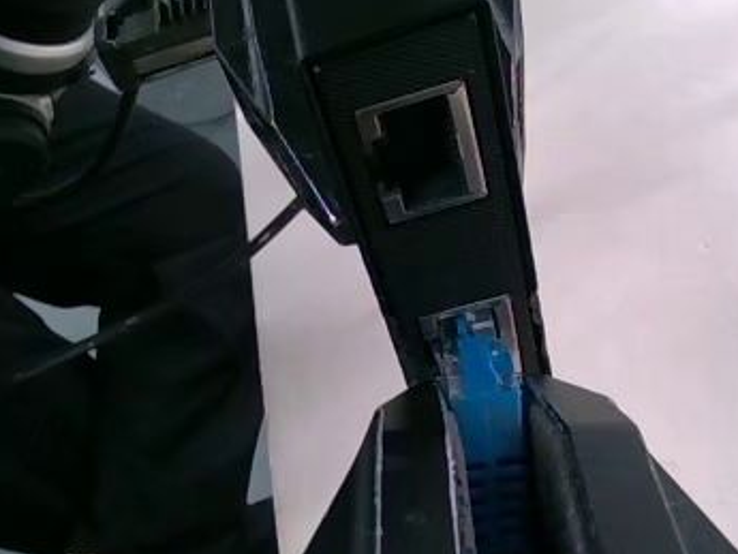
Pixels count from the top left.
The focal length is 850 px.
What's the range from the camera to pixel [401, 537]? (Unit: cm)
6.4cm

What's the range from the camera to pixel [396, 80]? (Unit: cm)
9.7cm

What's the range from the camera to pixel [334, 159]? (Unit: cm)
10.0cm

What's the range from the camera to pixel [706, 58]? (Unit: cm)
30.8cm

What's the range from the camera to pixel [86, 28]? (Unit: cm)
26.6cm

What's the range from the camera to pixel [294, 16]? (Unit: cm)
10.3cm

